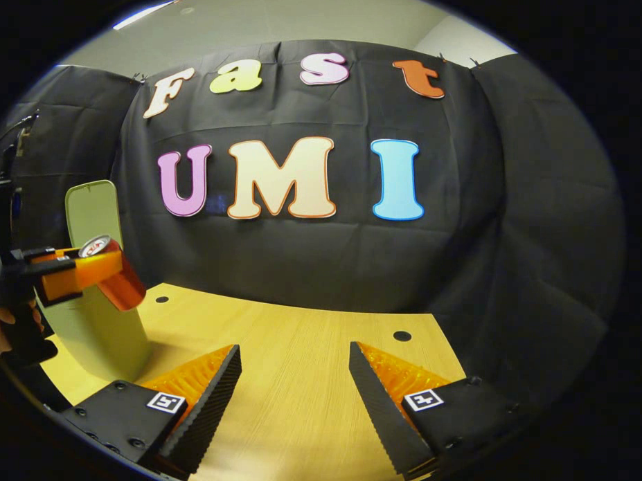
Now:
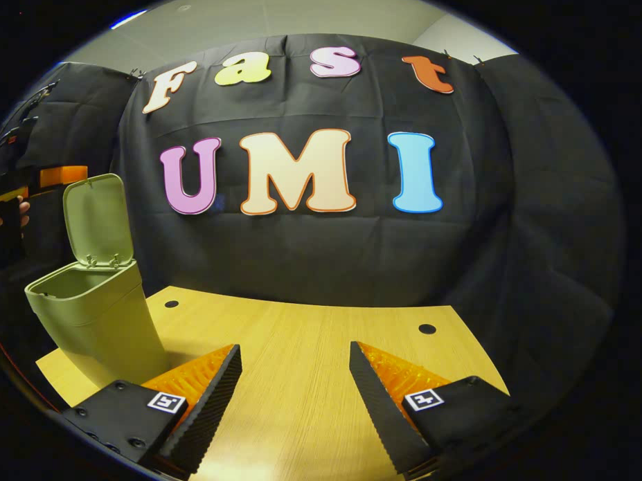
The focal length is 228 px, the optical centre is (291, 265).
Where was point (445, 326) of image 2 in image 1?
[422, 334]
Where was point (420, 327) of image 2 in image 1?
[395, 334]
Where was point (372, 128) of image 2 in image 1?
[356, 135]
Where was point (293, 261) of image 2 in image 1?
[275, 263]
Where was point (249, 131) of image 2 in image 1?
[238, 139]
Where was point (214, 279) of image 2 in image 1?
[203, 278]
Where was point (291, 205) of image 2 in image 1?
[274, 210]
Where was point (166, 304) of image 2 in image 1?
[157, 299]
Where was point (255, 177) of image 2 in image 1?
[242, 183]
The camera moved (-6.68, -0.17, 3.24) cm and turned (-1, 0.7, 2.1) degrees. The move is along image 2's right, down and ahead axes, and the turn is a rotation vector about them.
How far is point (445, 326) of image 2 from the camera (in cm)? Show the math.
Match in image 1: (422, 334)
Lens distortion: too large to triangulate
Depth ≈ 51.9 cm
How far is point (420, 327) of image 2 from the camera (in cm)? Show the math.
Match in image 1: (395, 334)
Lens distortion: too large to triangulate
Depth ≈ 53.6 cm
